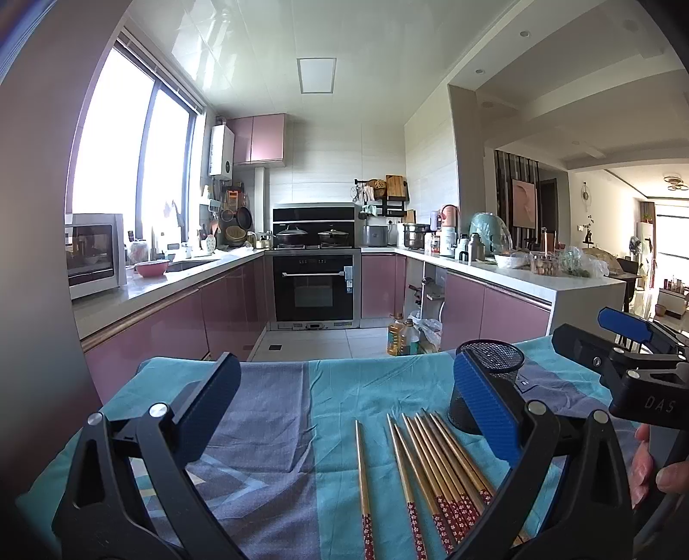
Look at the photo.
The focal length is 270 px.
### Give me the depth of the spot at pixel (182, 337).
Depth: 2.7 ft.

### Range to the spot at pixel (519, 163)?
Its depth is about 10.1 ft.

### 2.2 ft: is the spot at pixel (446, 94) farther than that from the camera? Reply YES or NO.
YES

